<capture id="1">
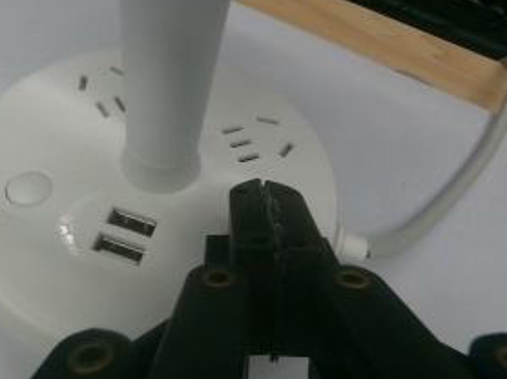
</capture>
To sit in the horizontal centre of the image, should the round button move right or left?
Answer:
right
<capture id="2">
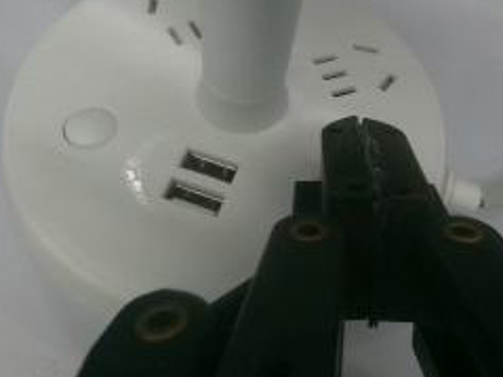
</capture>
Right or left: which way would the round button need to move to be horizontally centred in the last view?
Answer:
right
